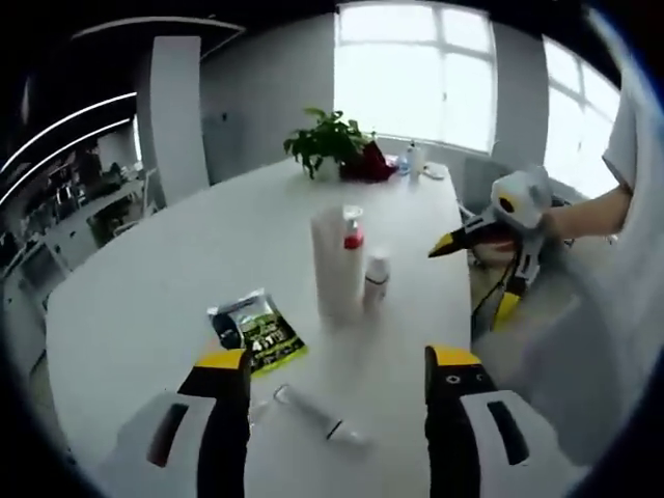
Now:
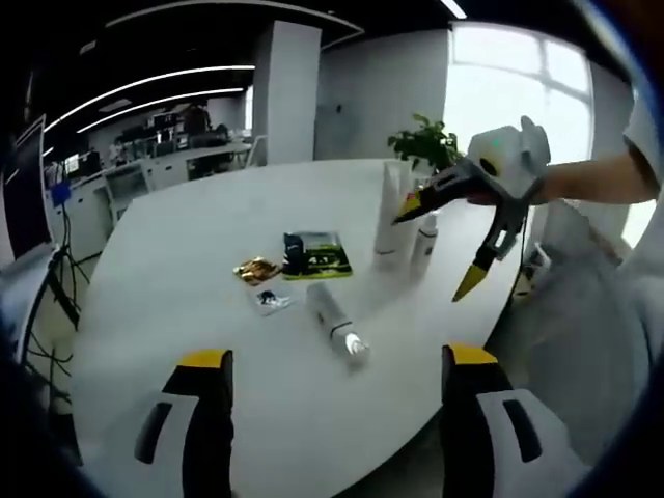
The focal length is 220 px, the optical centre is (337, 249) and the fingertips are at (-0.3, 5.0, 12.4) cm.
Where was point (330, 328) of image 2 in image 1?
[324, 434]
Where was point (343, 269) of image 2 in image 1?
[295, 345]
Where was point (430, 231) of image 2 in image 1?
[379, 277]
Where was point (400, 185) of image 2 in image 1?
[334, 235]
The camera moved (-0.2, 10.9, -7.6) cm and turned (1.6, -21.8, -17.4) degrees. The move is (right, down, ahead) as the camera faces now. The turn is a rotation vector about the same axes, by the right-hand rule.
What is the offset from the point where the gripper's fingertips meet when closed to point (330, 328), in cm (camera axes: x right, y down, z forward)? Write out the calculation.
Match in image 1: (324, 434)
Lens distortion: too large to triangulate
Depth ≈ 24.7 cm
Right of the camera ≈ -0.8 cm
Down from the camera ≈ 9.3 cm
From the fingertips = (right, down, depth) − fingertips = (-0.8, 9.3, 24.7) − (-0.3, 5.0, 12.4) = (-0.5, 4.3, 12.3) cm
If I closed now, would that point be between the fingertips? no
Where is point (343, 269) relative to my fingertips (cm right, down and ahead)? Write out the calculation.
Match in image 1: (295, 345)
Lens distortion: too large to triangulate
Depth ≈ 38.0 cm
Right of the camera ≈ 1.2 cm
Down from the camera ≈ 3.5 cm
From the fingertips = (right, down, depth) − fingertips = (1.2, 3.5, 38.0) − (-0.3, 5.0, 12.4) = (1.5, -1.5, 25.6) cm
If I closed now, would that point be between the fingertips? no
